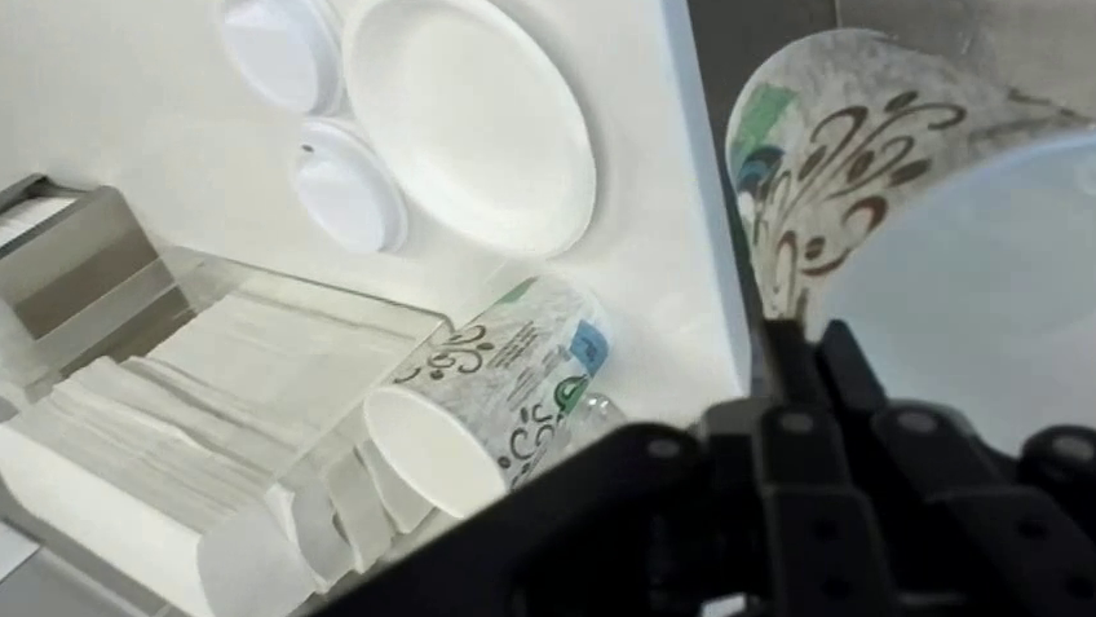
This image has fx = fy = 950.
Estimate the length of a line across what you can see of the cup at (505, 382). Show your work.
Real size ≈ 13.0 cm
Opposite edges: (402, 477), (595, 302)
Size in pixels = sqrt((595 - 402)^2 + (477 - 302)^2) = 261 px
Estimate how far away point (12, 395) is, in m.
0.727
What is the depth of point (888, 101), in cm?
17.9
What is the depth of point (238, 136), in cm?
59.4
